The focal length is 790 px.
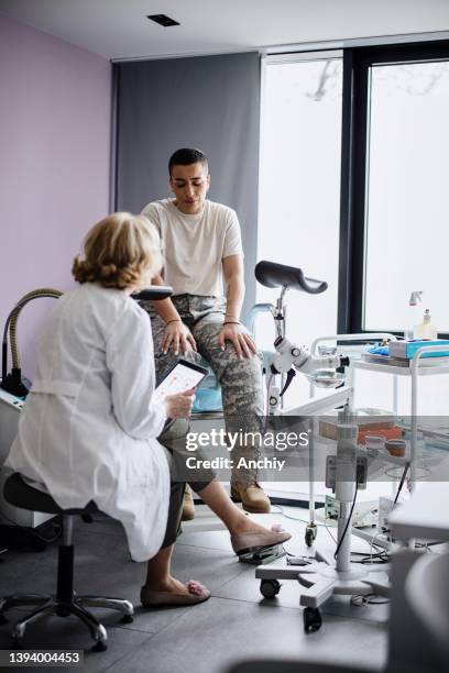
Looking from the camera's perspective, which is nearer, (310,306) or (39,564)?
(39,564)

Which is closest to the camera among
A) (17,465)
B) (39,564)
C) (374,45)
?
(17,465)

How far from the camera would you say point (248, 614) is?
8.17ft

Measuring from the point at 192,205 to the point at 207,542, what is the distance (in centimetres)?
137

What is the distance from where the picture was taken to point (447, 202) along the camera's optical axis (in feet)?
12.2

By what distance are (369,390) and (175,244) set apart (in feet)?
4.45

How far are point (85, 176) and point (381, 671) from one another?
140 inches

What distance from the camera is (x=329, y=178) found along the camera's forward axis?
12.8 ft

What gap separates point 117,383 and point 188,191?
1.41 metres

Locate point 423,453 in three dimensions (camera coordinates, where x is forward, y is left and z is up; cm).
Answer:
(276, -69, -41)

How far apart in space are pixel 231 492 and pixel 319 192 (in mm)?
1640

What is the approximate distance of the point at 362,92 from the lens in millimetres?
3799

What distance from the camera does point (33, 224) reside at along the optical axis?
3705mm

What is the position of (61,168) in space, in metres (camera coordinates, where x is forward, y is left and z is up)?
(3.85, 0.79, 0.82)

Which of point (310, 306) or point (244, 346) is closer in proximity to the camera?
point (244, 346)

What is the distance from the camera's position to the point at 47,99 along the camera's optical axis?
3744 millimetres

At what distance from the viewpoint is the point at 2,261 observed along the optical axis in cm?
353

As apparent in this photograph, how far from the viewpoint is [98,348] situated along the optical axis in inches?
77.9

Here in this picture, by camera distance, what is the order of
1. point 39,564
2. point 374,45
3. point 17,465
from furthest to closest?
point 374,45
point 39,564
point 17,465

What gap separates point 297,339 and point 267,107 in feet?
3.86

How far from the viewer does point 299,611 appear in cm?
252

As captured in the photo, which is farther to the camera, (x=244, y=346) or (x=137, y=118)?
(x=137, y=118)

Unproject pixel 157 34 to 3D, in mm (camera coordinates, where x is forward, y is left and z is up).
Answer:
(3670, 308, 1398)
